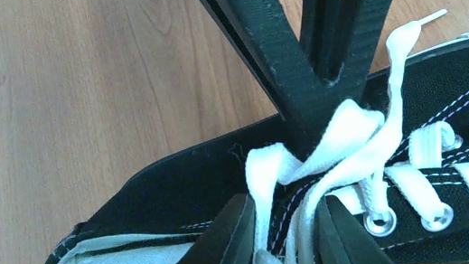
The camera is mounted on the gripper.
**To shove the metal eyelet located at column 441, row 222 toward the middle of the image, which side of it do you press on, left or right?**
Right.

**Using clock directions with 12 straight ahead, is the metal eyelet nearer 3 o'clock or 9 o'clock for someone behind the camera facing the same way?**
3 o'clock.

